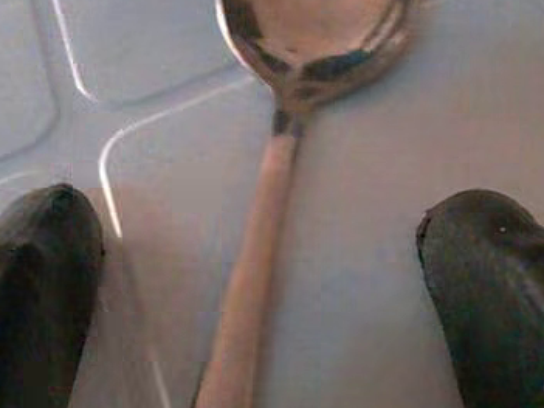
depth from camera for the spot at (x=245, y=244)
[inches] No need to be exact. Roughly 4 in.
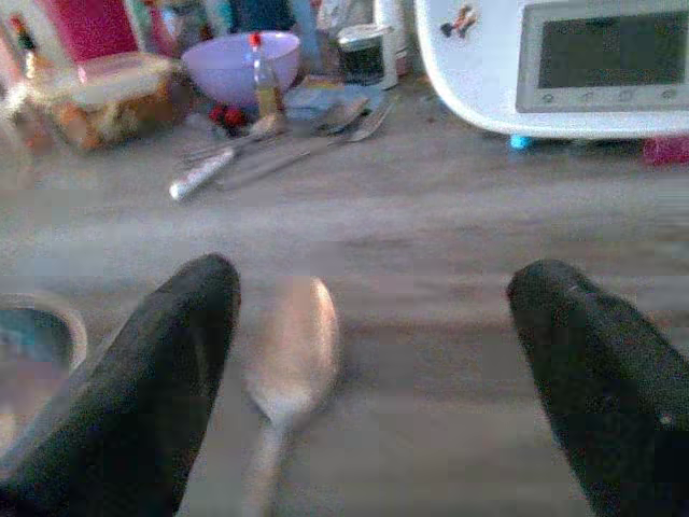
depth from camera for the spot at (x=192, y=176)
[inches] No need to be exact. Roughly 14 in.
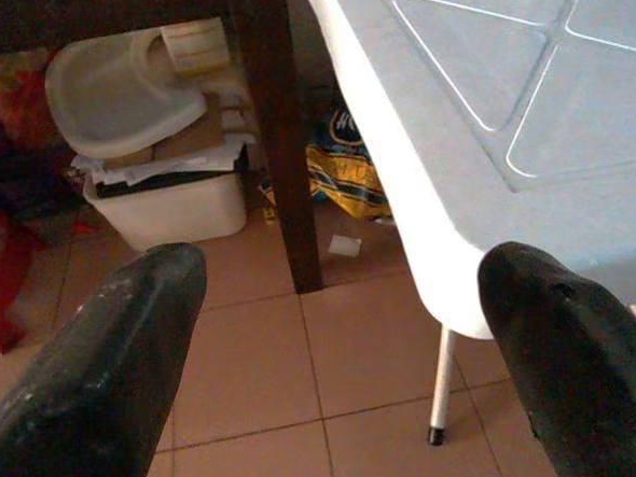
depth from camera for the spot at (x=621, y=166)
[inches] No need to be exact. Roughly 6 in.
